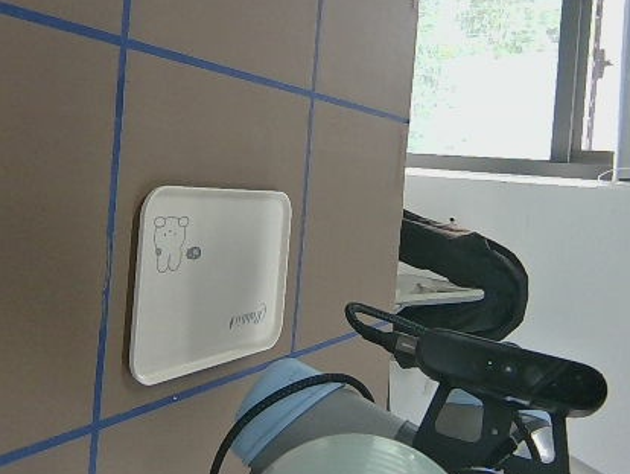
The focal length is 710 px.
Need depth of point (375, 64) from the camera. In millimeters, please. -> About 1236mm from the camera.
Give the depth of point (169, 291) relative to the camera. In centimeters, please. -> Point (169, 291) sits about 81.5cm away.
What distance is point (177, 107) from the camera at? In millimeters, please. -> Depth: 791mm.
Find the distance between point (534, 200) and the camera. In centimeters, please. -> I'd say 234.3cm.
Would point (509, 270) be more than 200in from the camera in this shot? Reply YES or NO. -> NO.
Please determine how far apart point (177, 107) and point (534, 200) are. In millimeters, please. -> Best guess: 1784mm.
